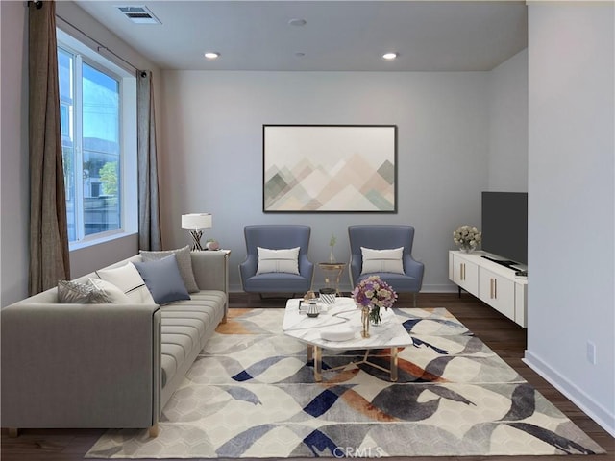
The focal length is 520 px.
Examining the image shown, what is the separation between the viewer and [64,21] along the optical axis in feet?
13.0

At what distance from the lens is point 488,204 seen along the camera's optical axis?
6.02 m

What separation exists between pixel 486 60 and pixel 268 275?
3550 millimetres

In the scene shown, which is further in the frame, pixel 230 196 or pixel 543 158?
pixel 230 196

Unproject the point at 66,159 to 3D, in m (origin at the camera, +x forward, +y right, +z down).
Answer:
(4.59, -2.13, -0.63)

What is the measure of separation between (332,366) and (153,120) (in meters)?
3.64

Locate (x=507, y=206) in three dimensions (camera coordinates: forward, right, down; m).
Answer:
(5.50, 2.12, -0.26)

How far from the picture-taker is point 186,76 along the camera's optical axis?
6.60 metres

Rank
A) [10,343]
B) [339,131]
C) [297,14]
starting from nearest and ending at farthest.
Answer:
[10,343] → [297,14] → [339,131]

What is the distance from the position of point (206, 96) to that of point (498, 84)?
12.0 feet

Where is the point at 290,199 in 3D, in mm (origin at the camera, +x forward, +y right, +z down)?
(6730, -218, -406)

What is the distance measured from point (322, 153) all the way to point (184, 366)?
400 cm

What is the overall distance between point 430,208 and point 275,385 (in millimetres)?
3995

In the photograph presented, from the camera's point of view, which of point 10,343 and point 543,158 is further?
point 543,158

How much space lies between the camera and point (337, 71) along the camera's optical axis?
6613mm

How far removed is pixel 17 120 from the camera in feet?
11.1

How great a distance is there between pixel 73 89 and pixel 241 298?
3.01m

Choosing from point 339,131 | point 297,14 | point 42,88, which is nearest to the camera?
point 42,88

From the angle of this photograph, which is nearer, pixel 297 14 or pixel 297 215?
pixel 297 14

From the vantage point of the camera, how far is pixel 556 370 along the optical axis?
351 centimetres

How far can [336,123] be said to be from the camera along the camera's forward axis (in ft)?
21.9

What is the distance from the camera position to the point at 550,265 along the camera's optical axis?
142 inches

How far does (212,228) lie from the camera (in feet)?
22.1
